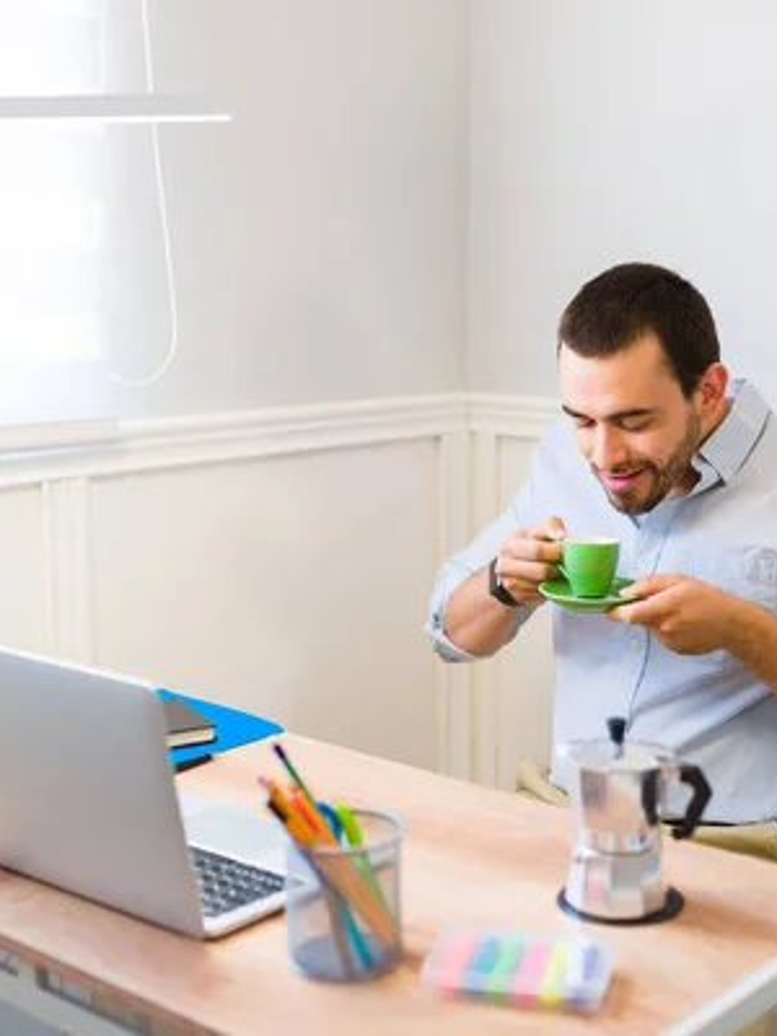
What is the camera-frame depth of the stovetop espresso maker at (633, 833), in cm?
142.1
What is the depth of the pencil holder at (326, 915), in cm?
133.1
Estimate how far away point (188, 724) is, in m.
1.892
